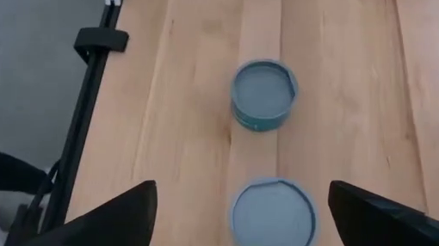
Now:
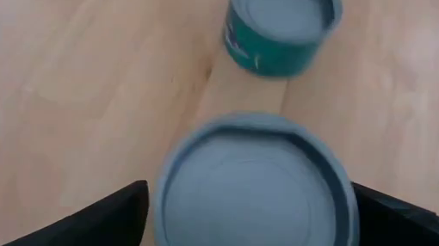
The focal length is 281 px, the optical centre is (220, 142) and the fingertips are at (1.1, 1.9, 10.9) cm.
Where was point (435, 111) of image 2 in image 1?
[374, 124]
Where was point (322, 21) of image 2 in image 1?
[288, 95]
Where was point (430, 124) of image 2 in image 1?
[372, 134]
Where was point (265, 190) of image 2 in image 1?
[276, 208]
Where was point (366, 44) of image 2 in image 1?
[322, 89]
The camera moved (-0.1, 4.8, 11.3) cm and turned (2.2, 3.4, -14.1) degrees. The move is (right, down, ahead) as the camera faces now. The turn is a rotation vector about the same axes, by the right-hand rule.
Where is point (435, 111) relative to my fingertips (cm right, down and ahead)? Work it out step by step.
In image 1: (374, 124)
Lens distortion: small
Corrected for the turn = (374, 124) rotated by (-2.2, -3.4, 14.1) degrees = (352, 170)
Disparity in x = 352 - 435 = -83 px
Pixels from centre = 352 - 220 = 132 px
Depth = (focal length × move right - pixels from centre × move ahead) / disparity = (281 × (-0.1) - 132 × 11.3) / (-83) = (-28.1 - 1491.6) / (-83) = -1519.7 / (-83) = 18.3 cm
Right of the camera ≈ 14.2 cm
Down from the camera ≈ -2.1 cm
From the fingertips = (right, down, depth) - fingertips = (14.2, -2.1, 18.3) - (1.1, 1.9, 10.9) = (13.1, -4.0, 7.4) cm
Between the fingers? no
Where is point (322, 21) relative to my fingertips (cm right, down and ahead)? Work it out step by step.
In image 1: (288, 95)
Lens distortion: small
Corrected for the turn = (288, 95) rotated by (-2.2, -3.4, 14.1) degrees = (278, 122)
Disparity in y = 122 - 21 = 101 px
Pixels from centre = 122 - 142 = -20 px
Depth = (focal length × move down - pixels from centre × move ahead) / disparity = (281 × 4.8 - (-20) × 11.3) / 101 = (1348.8 - (-226)) / 101 = 1574.8 / 101 = 15.6 cm
Right of the camera = (x - centre x) × depth / focal length = (322 - 220) × 15.6 / 281 = 5.7 cm
Down from the camera = (y - centre y) × depth / focal length = (21 - 142) × 15.6 / 281 = -6.7 cm
From the fingertips = (right, down, depth) - fingertips = (5.7, -6.7, 15.6) - (1.1, 1.9, 10.9) = (4.6, -8.6, 4.7) cm
Between the fingers? no
